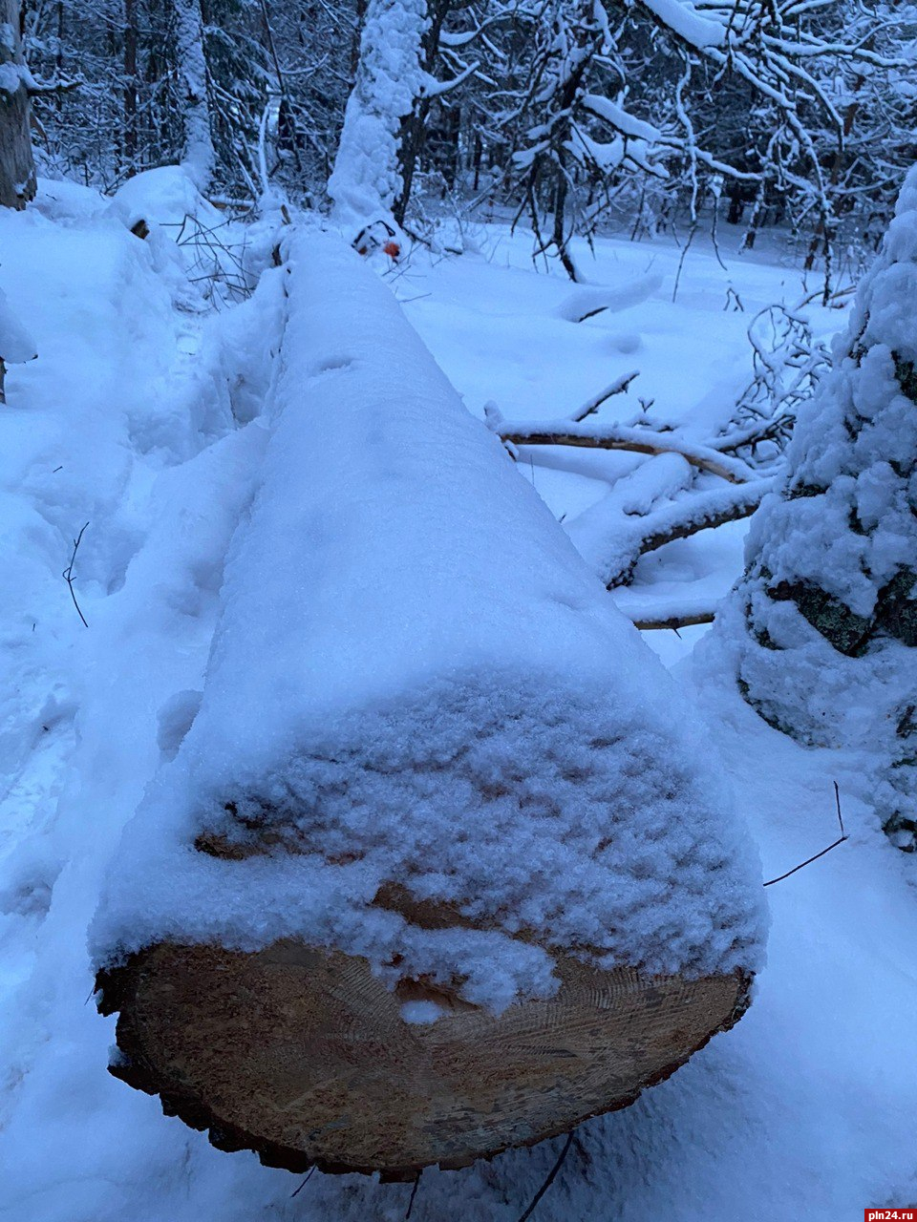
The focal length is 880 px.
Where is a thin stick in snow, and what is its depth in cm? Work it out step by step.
Position in the image: (70, 575)
Edges: (84, 523), (84, 627)
Size in pixels = 627 - 523 = 104 px
Actual size ≈ 17.3 cm
Distance = focal length · actual size / size in pixels = 880 · 17.3 / 104 = 146.4 cm
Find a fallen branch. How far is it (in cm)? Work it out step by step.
Position in the image: (619, 441)
Edges: (487, 419), (754, 471)
Size in pixels = √((754 - 487)² + (471 - 419)²) = 272 px
Actual size ≈ 62.4 cm
Distance = focal length · actual size / size in pixels = 880 · 62.4 / 272 = 201.9 cm
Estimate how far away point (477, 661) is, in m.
0.533
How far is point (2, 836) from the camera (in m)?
1.046
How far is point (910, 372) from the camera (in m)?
0.833
